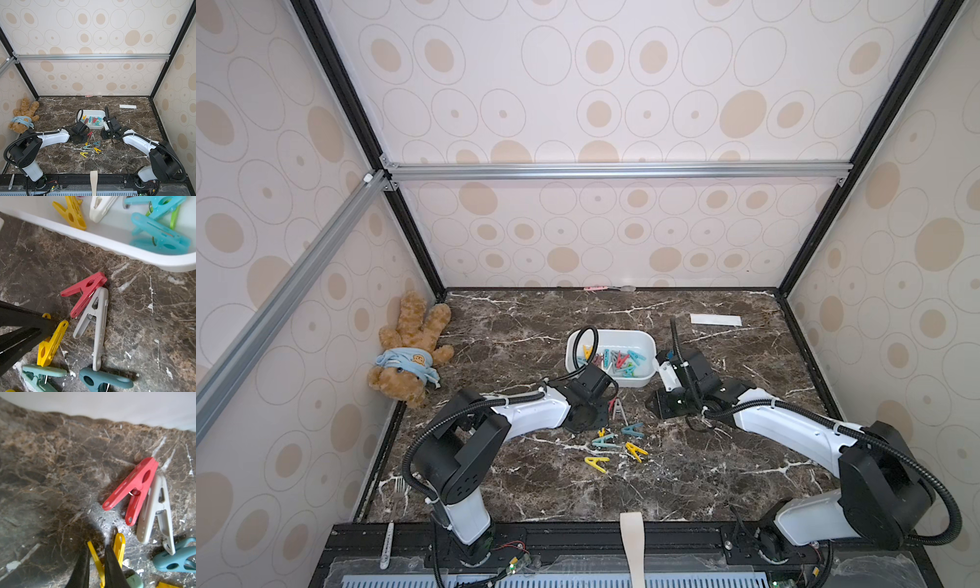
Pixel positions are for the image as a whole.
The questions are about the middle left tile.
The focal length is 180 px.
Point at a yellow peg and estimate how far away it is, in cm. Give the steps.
Location: (50, 345)
Opposite edges: (38, 365), (60, 322)
Span in pixels = sqrt((60 - 38)**2 + (365 - 322)**2) = 48 px
Physical span ~ 5.3 cm
Distance = focal length * physical span / span in pixels = 180 * 5.3 / 48 = 19.9 cm
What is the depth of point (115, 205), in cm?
19.6
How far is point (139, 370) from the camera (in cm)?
17.6
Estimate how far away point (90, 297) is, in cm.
19.4
